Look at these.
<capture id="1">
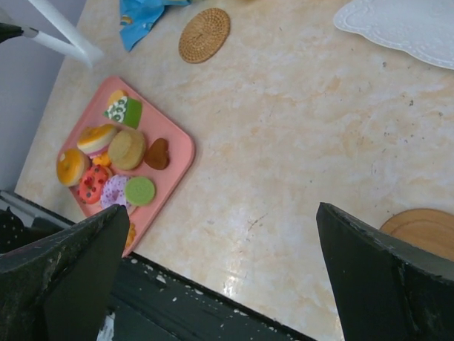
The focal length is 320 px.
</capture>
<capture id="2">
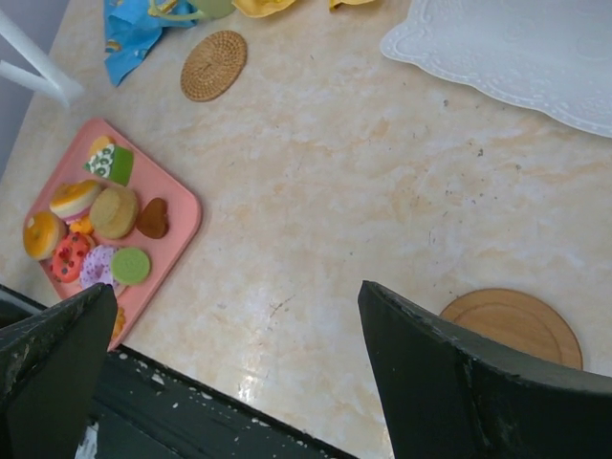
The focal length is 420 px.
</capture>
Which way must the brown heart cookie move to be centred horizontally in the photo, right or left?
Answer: right
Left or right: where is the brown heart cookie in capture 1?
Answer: left
